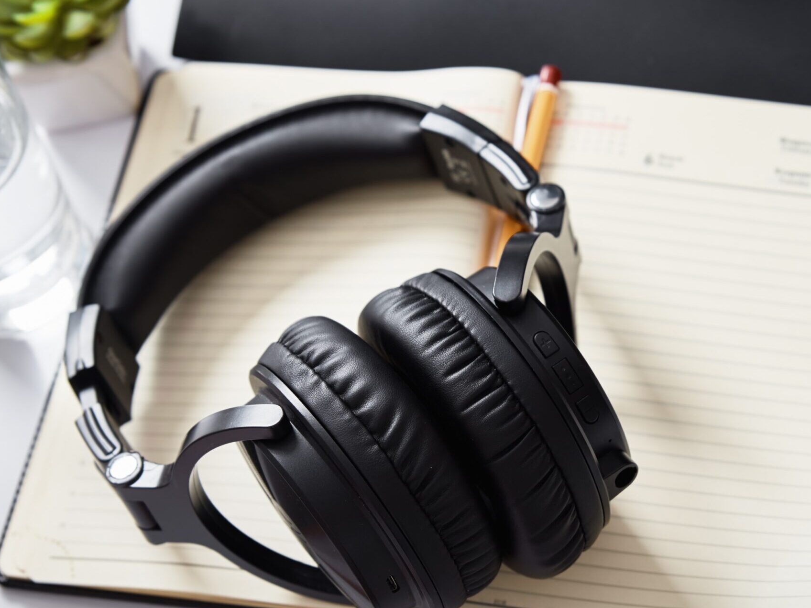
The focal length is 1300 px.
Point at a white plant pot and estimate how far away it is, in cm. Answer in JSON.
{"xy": [80, 86], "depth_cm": 52.5}
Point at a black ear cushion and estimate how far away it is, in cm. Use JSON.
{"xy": [481, 412], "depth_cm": 38.3}
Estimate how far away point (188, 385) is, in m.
0.479
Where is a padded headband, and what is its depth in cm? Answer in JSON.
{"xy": [278, 189], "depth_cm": 49.0}
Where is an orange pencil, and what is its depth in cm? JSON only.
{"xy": [532, 141], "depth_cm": 51.3}
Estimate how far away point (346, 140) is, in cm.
48.2
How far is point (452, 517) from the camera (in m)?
0.381
